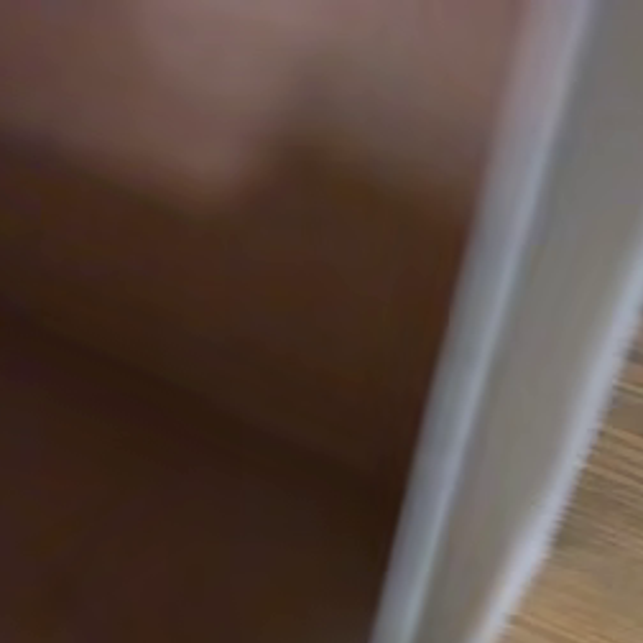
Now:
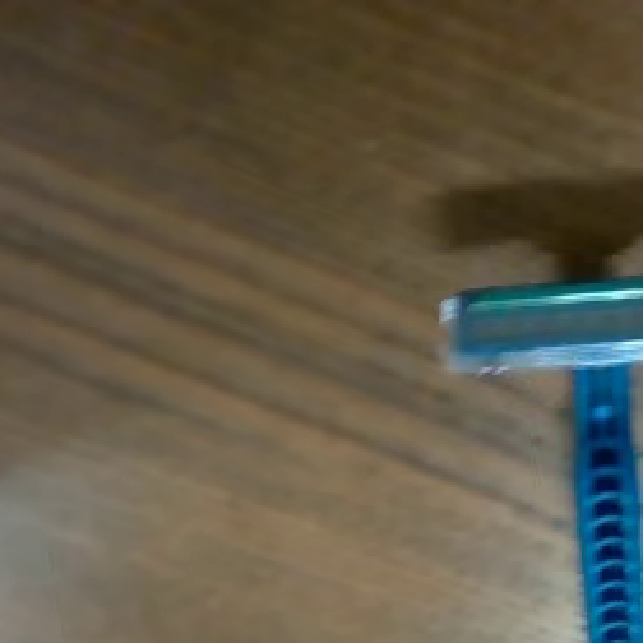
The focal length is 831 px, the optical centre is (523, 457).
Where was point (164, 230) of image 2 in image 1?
out of view
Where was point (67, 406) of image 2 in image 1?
out of view
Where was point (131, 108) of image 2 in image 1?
out of view
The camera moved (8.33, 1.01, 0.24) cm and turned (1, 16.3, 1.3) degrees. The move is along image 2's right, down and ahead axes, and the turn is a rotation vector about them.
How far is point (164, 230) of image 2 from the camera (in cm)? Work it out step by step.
Match in image 1: out of view, so can't triangulate
Estimated depth ≈ 13.3 cm
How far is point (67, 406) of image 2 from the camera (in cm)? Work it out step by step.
Match in image 1: out of view, so can't triangulate
Estimated depth ≈ 14.9 cm
